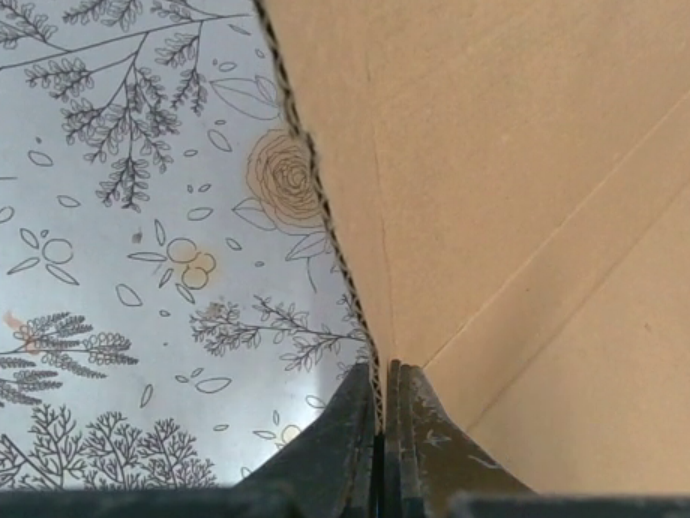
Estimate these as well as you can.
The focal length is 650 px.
[request] How much larger is the depth of the point at [101, 117] than that of the point at [444, 72] (centimeters)? Answer in JSON.
[reply] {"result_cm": 7.7}
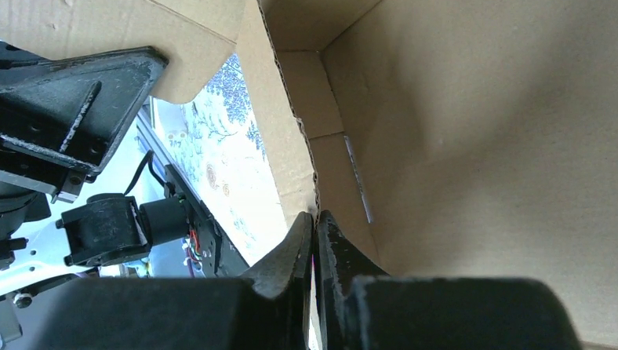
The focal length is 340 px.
[request] How much larger is the depth of the point at [454, 254] than that of the point at [328, 238] (centimeters)? Answer in JSON.
[reply] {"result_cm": 7.4}
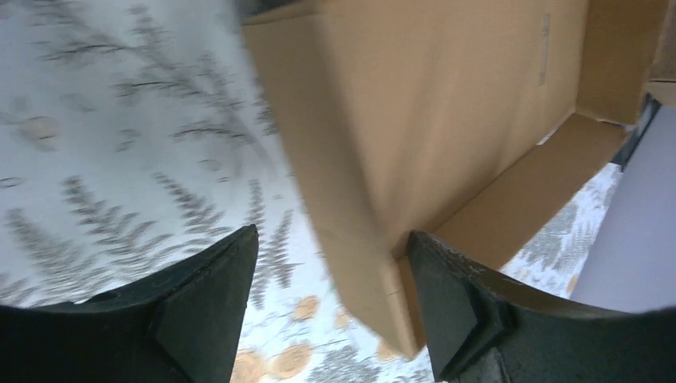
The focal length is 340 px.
[request] How much larger is the depth of the point at [245, 109] than that of the point at [541, 294] (centimeters)? Answer in JSON.
[reply] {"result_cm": 7.6}
